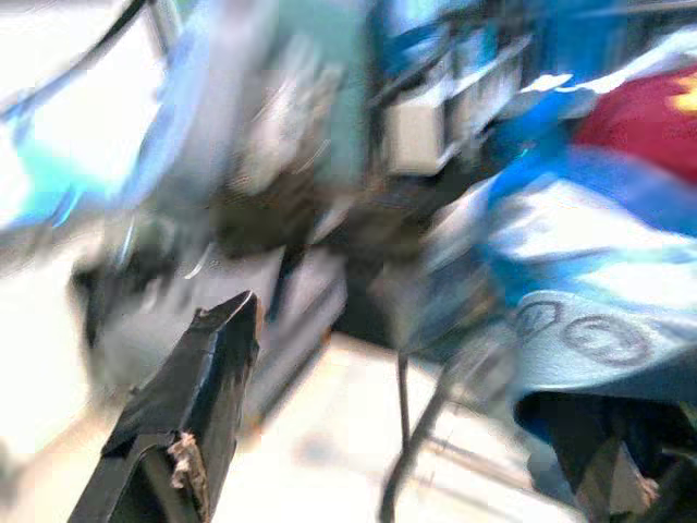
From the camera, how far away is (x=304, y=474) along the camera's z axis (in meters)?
0.882

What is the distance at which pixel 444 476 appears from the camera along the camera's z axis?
851 mm
